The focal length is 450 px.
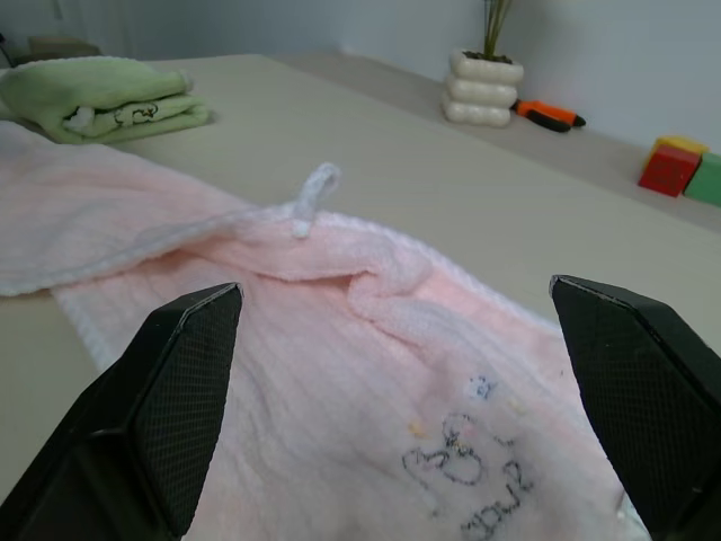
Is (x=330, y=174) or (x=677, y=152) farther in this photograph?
(x=677, y=152)

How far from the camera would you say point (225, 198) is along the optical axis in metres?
0.313

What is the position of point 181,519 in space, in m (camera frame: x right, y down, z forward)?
(-0.027, 0.038, 0.067)

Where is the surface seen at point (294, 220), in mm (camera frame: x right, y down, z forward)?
(-35, -27, 256)

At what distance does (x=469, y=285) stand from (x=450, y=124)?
15.66 inches

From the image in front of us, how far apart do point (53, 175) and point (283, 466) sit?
10.89 inches

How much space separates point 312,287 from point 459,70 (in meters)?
0.440

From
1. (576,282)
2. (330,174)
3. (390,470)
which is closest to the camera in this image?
(576,282)

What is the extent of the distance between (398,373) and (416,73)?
28.13 inches

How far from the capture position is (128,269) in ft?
0.858

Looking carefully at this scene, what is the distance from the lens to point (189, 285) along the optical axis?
0.835 ft

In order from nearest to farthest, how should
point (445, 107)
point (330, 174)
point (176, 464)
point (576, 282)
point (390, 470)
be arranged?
point (176, 464), point (576, 282), point (390, 470), point (330, 174), point (445, 107)

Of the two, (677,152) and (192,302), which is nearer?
(192,302)

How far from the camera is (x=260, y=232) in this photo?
0.254 m

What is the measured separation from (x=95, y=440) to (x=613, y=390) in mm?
81

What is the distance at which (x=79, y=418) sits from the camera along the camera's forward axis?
0.187 ft

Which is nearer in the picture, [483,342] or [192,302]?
[192,302]

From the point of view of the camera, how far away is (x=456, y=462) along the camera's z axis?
19.4 centimetres

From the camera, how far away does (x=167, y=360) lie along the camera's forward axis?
65 mm

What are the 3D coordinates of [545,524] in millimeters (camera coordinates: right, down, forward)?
(76, 103, 176)

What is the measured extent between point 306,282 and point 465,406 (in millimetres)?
122

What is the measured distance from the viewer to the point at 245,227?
0.251 meters

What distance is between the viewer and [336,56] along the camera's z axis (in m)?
0.858
